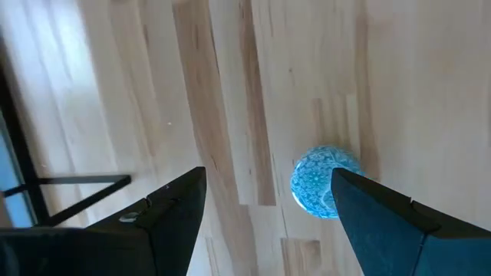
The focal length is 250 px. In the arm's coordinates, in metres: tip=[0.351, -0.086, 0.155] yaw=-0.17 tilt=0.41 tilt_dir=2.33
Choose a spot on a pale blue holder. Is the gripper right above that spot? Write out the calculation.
Pale blue holder: at (324, 182)
Spot straight below the gripper: (308, 142)
Offset right in the picture: about 0.018 m
Offset up in the picture: about -0.030 m
Picture right, in the arm's axes = (cos(yaw), sin(yaw)) = (cos(-0.17), sin(-0.17)) = (0.986, -0.169)
Picture up, in the arm's axes = (-sin(yaw), cos(yaw)) = (0.169, 0.986)
Move = offset right * picture right + offset up * picture up = 0.018 * (0.986, -0.169) + (-0.030) * (0.169, 0.986) = (0.013, -0.033) m
New position = tip + move = (0.351, -0.086) + (0.013, -0.033) = (0.364, -0.119) m
Length of the move = sqrt(0.013^2 + (-0.033)^2) = 0.035 m
Lined up (within 0.02 m)? 0.035 >= 0.02, so no
